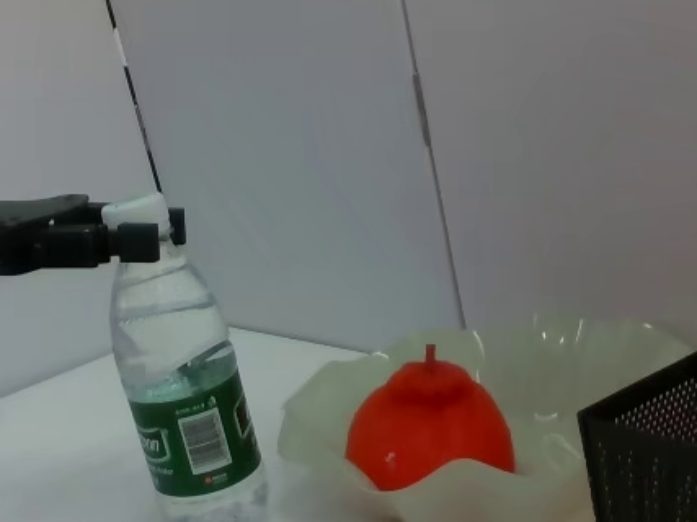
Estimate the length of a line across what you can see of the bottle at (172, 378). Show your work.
Physical size ≈ 6.1 cm
Endpoints: (126, 391), (236, 361)
Size in the image = √((236 - 126)² + (391 - 361)²) = 114 px
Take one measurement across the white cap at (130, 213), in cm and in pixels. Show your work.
Physical size ≈ 3.4 cm
Endpoints: (102, 213), (168, 213)
Size in the image = 168 - 102 = 66 px
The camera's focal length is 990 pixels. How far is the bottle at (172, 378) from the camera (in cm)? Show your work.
Distance from the camera = focal length · physical size / size in the image = 990 · 6.1 / 114 = 53.0 cm
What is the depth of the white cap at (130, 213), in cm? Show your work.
Distance from the camera = focal length · physical size / size in the image = 990 · 3.4 / 66 = 51.0 cm
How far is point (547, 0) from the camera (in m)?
0.538
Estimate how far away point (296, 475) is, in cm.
62.4
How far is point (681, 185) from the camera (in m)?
0.512
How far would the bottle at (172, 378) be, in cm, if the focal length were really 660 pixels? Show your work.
Distance from the camera = focal length · physical size / size in the image = 660 · 6.1 / 114 = 35.3 cm
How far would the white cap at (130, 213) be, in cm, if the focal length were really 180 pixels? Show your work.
Distance from the camera = focal length · physical size / size in the image = 180 · 3.4 / 66 = 9.3 cm
